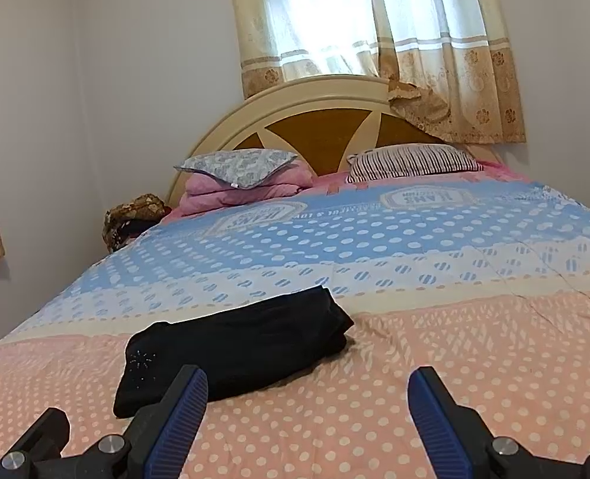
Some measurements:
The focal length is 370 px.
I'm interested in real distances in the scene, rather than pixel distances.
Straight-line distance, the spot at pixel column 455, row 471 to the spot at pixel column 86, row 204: 234.9 centimeters.
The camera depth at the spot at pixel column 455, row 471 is 6.6 centimeters.
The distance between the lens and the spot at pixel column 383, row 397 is 32.0 centimeters.
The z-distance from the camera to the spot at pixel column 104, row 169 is 210.6 centimeters.
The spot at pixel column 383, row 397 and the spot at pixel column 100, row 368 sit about 42.1 centimeters from each other.
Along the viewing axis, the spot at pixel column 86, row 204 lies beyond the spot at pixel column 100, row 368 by 150.6 centimeters.
